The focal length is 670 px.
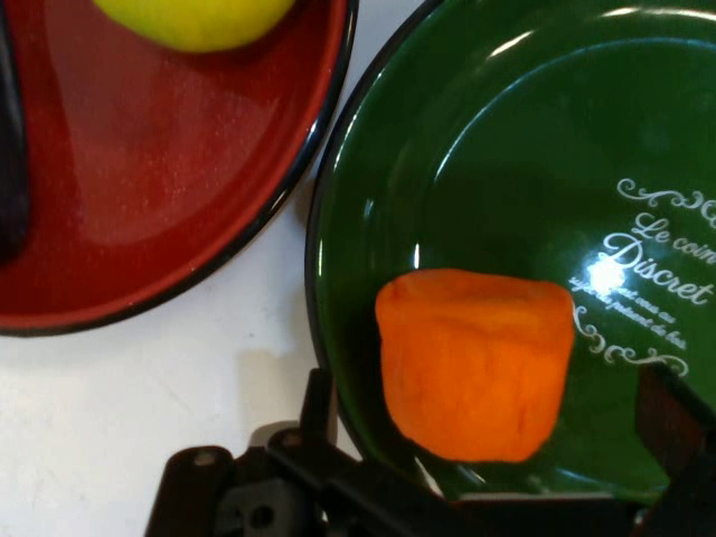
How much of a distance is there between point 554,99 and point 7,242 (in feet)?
0.698

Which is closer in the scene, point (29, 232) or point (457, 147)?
point (457, 147)

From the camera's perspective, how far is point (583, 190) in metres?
0.241

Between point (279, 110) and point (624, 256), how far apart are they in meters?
0.138

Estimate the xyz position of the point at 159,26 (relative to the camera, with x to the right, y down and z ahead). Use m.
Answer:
(-0.061, -0.074, 0.208)

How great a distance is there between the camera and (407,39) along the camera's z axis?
8.68 inches

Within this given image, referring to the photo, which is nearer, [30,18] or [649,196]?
[649,196]

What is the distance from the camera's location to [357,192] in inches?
9.41

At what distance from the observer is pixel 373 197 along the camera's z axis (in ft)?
0.797

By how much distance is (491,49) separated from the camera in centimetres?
23.6

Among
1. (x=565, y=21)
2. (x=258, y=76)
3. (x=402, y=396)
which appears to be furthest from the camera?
(x=258, y=76)

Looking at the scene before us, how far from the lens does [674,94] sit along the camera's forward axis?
0.770 feet

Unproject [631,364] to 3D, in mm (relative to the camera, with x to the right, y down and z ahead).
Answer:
(96, 34, 240)

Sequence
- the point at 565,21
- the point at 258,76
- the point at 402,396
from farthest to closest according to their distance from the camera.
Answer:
the point at 258,76
the point at 565,21
the point at 402,396

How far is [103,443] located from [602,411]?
0.638 feet

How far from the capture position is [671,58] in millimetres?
234

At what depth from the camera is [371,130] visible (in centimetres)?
23.3

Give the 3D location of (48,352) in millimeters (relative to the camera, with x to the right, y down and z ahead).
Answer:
(-127, 35, 280)

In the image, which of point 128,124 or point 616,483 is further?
point 128,124

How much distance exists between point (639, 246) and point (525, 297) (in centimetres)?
6.1

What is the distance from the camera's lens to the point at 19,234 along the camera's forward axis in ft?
0.880

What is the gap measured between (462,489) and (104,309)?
0.142 meters

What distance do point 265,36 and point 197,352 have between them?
0.126m
